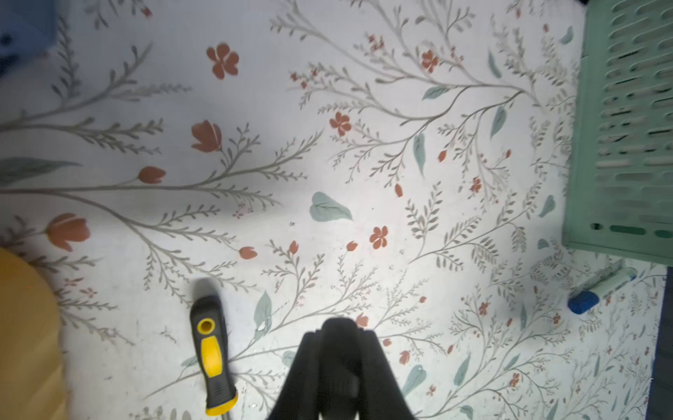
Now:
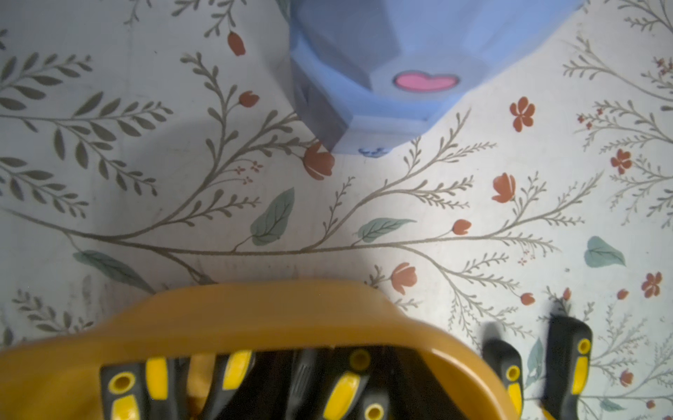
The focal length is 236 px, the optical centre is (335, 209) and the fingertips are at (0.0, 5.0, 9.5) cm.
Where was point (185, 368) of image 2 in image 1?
out of view
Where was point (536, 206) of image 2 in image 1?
[250, 158]
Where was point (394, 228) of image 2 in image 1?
[45, 171]
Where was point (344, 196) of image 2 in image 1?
out of view
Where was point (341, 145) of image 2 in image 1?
out of view
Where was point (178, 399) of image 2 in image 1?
out of view
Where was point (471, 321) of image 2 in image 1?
[176, 278]
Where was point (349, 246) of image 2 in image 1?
out of view
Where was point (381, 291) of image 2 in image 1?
[29, 247]
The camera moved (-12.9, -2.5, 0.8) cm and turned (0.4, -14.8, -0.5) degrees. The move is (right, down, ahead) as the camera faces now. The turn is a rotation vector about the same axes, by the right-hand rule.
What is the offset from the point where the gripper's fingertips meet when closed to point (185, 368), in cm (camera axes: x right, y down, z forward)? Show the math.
Match in image 1: out of view, so can't triangulate
Estimated depth ≈ 10.8 cm
Right of the camera ≈ -6.9 cm
Down from the camera ≈ 6.8 cm
Offset = (right, down, depth) − fingertips = (-6.9, 6.8, 10.8) − (0.0, 5.0, 9.5) = (-6.9, 1.8, 1.3) cm
Between the fingers? no
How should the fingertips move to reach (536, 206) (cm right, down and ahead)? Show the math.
Match in image 1: (250, 158)
Lens distortion: small
Corrected for the turn = (250, 158) rotated by (-0.4, 14.8, 0.5) degrees = (315, 162)
Parallax in x = 315 − 536 = -221 px
Pixels from centre = 315 − 335 = -20 px
Depth = (focal length × move right − pixels from centre × move ahead) ÷ parallax = (236 × (-12.9) − (-20) × 0.8) ÷ (-221) = (-3044.4 − (-16)) ÷ (-221) = -3028.4 ÷ (-221) = 13.7 cm
Right of the camera = (x − centre x) × depth ÷ focal length = (536 − 335) × 13.7 ÷ 236 = 11.7 cm
Down from the camera = (y − centre y) × depth ÷ focal length = (206 − 209) × 13.7 ÷ 236 = -0.2 cm
Offset = (right, down, depth) − fingertips = (11.7, -0.2, 13.7) − (0.0, 5.0, 9.5) = (11.7, -5.2, 4.2) cm
Between the fingers? no
